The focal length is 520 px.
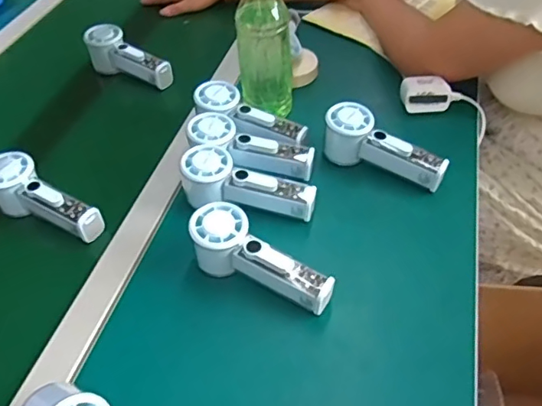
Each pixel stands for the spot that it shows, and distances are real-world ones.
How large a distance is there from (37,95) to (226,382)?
4.150ft

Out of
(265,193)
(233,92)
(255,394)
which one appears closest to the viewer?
(255,394)

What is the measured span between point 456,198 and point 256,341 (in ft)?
0.923

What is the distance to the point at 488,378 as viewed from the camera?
3.493 ft

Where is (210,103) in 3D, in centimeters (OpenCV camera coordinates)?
(-7.6, -12.5, 65.1)

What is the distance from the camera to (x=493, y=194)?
0.790 meters

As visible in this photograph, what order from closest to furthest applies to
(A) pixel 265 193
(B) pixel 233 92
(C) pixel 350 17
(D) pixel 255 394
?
(D) pixel 255 394 < (A) pixel 265 193 < (B) pixel 233 92 < (C) pixel 350 17

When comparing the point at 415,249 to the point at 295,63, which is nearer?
the point at 415,249

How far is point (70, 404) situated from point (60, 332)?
120mm

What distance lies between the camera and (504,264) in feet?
2.800

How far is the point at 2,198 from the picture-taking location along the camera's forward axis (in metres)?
0.612

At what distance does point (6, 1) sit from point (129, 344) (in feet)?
2.746

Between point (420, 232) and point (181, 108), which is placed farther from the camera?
point (181, 108)

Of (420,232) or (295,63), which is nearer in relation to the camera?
(420,232)

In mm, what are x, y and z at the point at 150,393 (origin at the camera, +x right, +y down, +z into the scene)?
(-107, 169, 467)

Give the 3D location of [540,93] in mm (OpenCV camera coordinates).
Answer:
(379, -154, 719)

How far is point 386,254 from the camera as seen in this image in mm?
590

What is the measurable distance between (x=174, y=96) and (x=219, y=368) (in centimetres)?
45.5

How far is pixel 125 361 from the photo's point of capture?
0.486 metres

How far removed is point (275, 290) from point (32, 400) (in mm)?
228

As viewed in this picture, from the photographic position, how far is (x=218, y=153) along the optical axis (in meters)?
0.588

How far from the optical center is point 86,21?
150.3 centimetres

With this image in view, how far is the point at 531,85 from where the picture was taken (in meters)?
0.712
